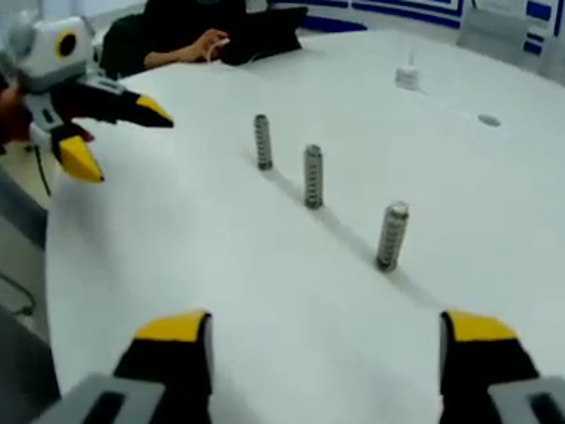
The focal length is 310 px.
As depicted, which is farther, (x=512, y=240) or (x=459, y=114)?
(x=459, y=114)

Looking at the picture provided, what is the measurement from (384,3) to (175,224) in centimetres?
276.6

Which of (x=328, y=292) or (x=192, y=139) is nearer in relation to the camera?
(x=328, y=292)

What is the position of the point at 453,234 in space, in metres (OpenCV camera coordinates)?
(0.141, 0.023, 0.229)

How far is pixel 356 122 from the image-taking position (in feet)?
1.273

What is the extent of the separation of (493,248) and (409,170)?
125 millimetres

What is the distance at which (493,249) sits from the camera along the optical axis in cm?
21.0

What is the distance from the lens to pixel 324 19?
9.429 ft

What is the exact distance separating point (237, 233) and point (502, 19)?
201.0cm

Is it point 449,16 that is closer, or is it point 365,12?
point 449,16

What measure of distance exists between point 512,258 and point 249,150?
29.1 cm

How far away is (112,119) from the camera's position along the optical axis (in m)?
0.280

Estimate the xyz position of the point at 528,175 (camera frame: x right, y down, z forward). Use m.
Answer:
(0.286, -0.033, 0.277)

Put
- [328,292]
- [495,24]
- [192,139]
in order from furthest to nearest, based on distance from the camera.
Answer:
[495,24]
[192,139]
[328,292]

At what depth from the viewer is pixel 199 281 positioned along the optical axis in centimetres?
21.7

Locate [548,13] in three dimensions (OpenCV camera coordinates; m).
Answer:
(1.585, -1.162, 1.051)

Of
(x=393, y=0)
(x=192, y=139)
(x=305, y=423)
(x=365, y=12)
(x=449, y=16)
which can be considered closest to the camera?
(x=305, y=423)

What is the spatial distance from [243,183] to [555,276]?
0.300 m

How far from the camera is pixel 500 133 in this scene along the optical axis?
1.167 feet

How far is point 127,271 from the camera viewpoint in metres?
0.225

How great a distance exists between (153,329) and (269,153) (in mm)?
240

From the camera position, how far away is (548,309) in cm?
15.8

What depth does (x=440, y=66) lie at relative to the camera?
0.614m
